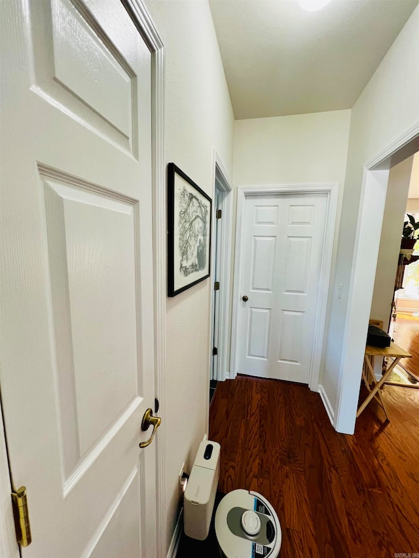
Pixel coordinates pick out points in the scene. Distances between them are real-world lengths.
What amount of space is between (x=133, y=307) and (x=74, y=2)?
2.04ft

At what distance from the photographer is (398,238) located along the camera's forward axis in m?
2.55

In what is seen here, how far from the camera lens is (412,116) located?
1248mm

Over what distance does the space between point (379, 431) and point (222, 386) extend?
139 cm

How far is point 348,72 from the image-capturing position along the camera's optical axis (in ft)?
5.56

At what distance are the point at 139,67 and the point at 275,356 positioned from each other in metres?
2.60

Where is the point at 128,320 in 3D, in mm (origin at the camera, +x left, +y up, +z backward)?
(221, -114, -650)

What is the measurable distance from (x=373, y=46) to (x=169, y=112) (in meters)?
1.59

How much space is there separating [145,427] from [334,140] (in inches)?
103

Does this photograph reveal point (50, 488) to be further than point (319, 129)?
No

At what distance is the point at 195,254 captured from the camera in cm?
117

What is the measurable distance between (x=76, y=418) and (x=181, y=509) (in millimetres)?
1192

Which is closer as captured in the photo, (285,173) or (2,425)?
(2,425)

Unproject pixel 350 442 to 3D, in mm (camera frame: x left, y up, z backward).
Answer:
(-1091, -1266, -1844)

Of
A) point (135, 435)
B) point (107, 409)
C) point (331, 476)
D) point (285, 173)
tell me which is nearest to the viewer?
point (107, 409)

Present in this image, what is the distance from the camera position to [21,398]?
0.35m

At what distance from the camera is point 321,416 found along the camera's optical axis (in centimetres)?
212

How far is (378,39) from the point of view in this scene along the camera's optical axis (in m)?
1.44

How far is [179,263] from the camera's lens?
971 mm

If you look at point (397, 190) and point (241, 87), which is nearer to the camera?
point (241, 87)

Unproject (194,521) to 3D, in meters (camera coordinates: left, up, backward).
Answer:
(0.07, -1.09, -1.07)

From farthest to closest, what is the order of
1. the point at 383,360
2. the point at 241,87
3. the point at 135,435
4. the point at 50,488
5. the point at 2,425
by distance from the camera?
the point at 383,360, the point at 241,87, the point at 135,435, the point at 50,488, the point at 2,425

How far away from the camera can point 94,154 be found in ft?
1.59
